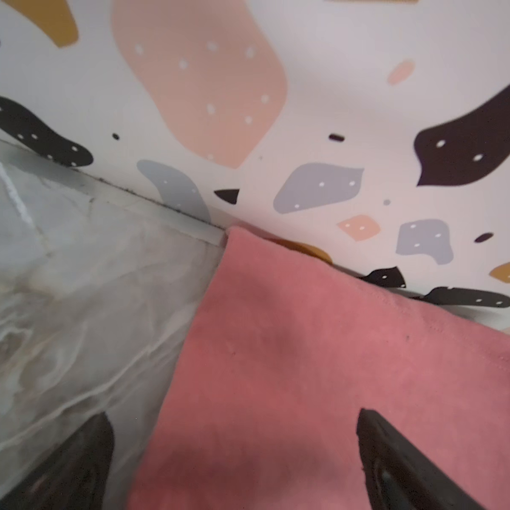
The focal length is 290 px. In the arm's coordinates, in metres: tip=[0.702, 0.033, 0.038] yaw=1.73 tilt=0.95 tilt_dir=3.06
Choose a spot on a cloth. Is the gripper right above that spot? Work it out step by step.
Cloth: at (305, 346)
Where the gripper would land: (217, 431)
Gap right in the image ≈ 0.040 m
Gap up in the image ≈ 0.031 m
Image right, in the arm's axes = (cos(yaw), sin(yaw)) = (cos(1.73), sin(1.73)) = (-0.159, 0.987)
Image up, in the arm's axes = (-sin(yaw), cos(yaw)) = (-0.987, -0.159)
Move = gap right × image right + gap up × image up = 0.040 × (-0.159, 0.987) + 0.031 × (-0.987, -0.159) = (-0.037, 0.035) m
New position = tip + move = (0.702, 0.033) + (-0.037, 0.035) = (0.665, 0.068) m
Distance to move = √((-0.037)² + 0.035²) = 0.051 m
Lined up (within 0.02 m)? 0.051 ≥ 0.02, so no
